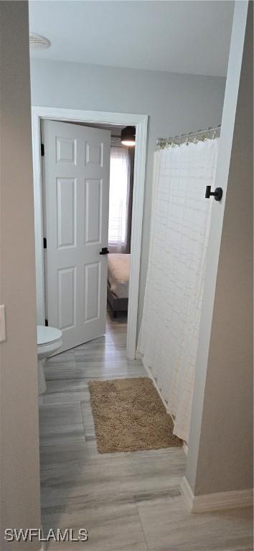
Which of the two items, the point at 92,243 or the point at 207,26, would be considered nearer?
the point at 207,26

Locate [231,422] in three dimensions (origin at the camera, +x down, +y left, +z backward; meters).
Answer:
(0.74, -0.52, -1.88)

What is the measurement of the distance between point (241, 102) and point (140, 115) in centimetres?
171

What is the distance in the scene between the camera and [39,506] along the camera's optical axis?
161 centimetres

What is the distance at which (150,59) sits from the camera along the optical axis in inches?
108

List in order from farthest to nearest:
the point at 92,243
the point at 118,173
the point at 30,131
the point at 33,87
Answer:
the point at 118,173 → the point at 92,243 → the point at 33,87 → the point at 30,131

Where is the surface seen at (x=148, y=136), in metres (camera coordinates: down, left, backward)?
(-1.15, -0.18, -3.12)

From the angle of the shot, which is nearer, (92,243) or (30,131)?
(30,131)

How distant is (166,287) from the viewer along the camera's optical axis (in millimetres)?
2771

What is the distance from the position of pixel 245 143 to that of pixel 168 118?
1.77 m

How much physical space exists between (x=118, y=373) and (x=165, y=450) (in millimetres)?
983

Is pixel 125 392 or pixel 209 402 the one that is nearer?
pixel 209 402

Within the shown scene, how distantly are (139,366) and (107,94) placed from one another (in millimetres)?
2338

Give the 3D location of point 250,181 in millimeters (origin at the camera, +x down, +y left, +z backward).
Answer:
(-393, -516, -1575)

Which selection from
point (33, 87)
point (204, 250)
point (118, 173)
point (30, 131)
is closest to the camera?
point (30, 131)

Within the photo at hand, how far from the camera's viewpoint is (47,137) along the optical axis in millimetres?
3096

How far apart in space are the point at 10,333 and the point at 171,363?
1.58 m

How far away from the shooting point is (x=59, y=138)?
10.4 feet

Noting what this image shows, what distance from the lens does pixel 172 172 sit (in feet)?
8.82

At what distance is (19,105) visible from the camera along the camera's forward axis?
1212mm

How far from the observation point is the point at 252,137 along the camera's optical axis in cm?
153

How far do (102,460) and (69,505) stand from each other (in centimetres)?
37

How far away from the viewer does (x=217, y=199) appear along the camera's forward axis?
1652 millimetres
